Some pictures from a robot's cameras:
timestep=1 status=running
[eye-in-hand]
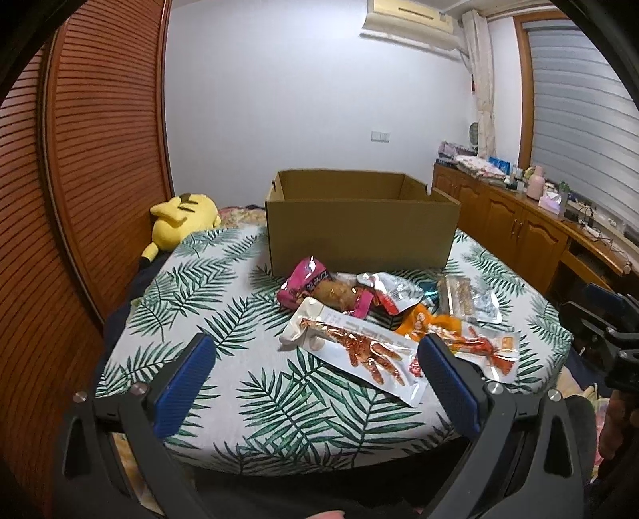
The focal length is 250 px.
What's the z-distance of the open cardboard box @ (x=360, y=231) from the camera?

35.0 cm.

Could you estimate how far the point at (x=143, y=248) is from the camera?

81.4 cm.

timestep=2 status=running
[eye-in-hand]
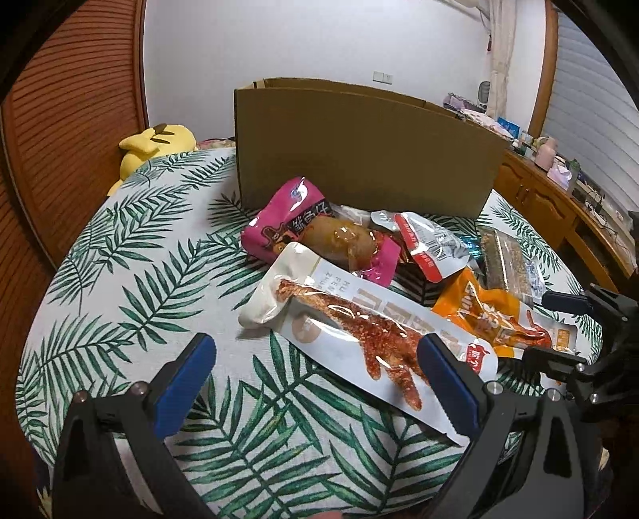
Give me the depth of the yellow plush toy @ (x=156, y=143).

68.9 cm.

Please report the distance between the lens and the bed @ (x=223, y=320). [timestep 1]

29.7 cm.

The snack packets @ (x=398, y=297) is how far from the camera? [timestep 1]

29.3 cm.

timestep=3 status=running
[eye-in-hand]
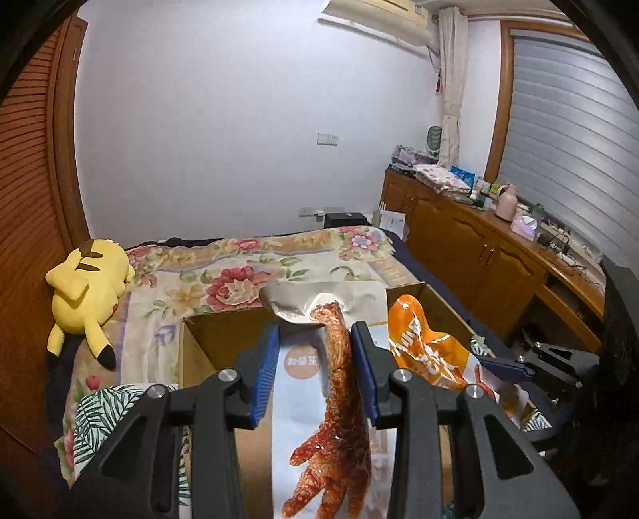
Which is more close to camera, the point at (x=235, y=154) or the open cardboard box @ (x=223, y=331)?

The open cardboard box @ (x=223, y=331).

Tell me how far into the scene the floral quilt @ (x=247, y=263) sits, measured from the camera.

98.5 cm.

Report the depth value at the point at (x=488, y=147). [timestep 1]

157.9 cm.

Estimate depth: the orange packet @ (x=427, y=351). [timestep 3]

15.0 cm.

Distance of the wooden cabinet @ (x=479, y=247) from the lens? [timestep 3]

126.1 cm.

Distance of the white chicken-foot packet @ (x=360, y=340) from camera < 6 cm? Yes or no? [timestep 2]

No.

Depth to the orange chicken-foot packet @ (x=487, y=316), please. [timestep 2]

14.7 cm.

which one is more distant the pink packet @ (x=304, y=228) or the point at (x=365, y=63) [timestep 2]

The point at (x=365, y=63).

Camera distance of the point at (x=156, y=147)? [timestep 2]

67.5 cm.

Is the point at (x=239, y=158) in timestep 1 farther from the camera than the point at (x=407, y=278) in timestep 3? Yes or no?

Yes.

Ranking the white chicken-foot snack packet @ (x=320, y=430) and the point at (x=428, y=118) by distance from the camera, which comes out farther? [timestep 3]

The point at (x=428, y=118).

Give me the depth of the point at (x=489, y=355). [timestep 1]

22.5 cm.

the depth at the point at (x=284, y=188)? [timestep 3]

182.7 cm.

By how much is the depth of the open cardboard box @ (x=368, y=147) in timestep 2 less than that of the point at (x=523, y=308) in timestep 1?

9.9 cm.

